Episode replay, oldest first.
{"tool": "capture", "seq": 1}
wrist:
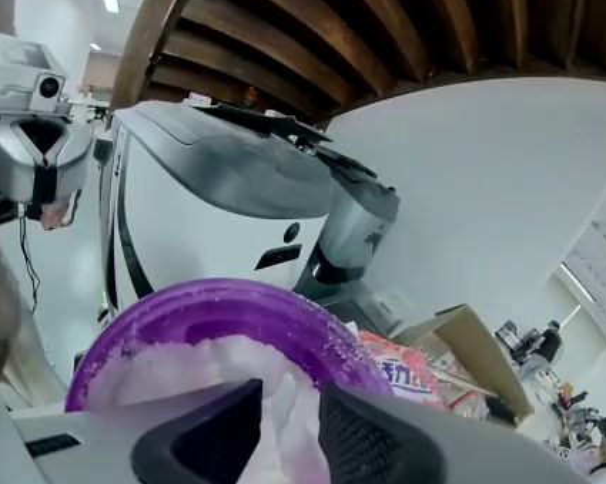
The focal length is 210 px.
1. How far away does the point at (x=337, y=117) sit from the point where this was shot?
155.9cm
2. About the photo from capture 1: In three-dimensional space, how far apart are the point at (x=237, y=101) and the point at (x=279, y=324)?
168.9cm
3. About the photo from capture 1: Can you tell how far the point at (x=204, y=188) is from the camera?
32.1cm
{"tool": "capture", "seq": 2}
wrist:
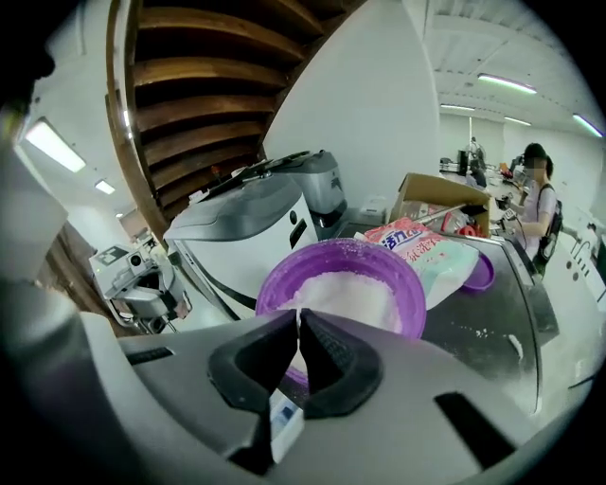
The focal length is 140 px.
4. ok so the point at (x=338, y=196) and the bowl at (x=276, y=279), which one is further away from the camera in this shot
The point at (x=338, y=196)
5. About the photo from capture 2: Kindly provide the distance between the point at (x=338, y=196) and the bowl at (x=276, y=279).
108.2cm
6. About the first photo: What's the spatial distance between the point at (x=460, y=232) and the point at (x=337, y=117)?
118.6cm
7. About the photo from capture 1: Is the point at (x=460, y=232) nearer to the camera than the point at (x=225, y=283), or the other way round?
The point at (x=225, y=283)
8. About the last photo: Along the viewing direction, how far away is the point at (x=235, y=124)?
106.3cm
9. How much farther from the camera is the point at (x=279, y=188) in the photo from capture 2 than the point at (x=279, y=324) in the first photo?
32.2cm
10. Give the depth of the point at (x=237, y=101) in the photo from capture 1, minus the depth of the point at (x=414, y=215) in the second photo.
70.2cm
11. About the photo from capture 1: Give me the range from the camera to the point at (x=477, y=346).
62.8cm
